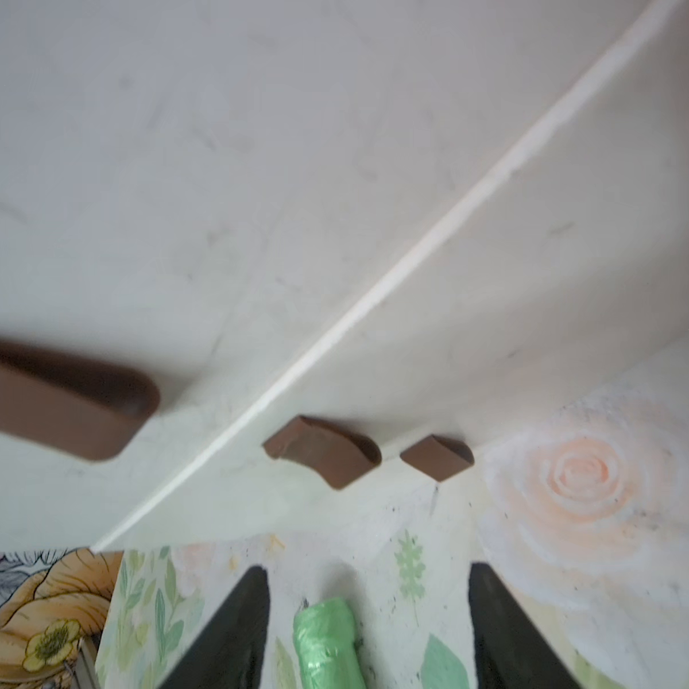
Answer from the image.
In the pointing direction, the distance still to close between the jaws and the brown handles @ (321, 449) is 34 millimeters.
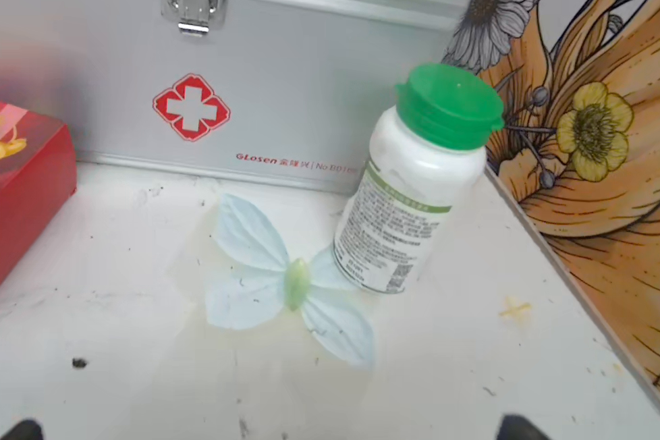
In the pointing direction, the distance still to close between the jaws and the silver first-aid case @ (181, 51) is 161 millimeters.
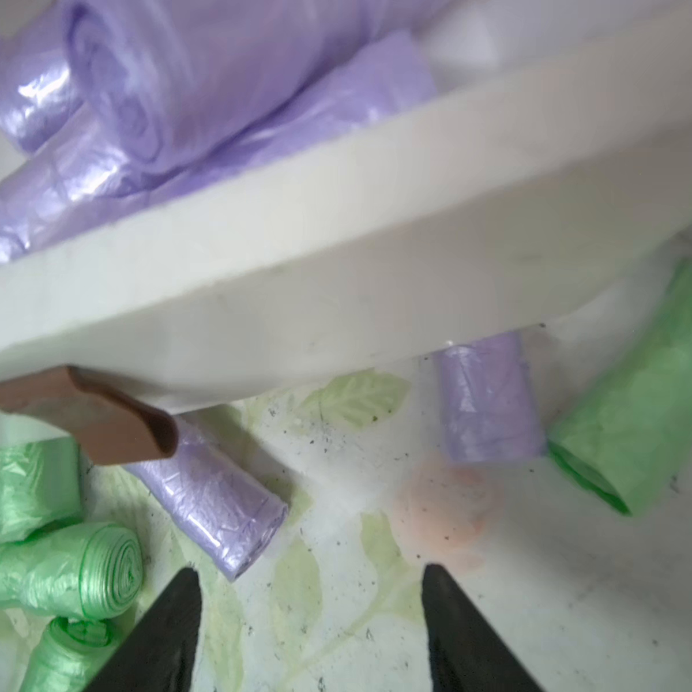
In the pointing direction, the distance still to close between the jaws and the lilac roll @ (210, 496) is 63 millimeters.
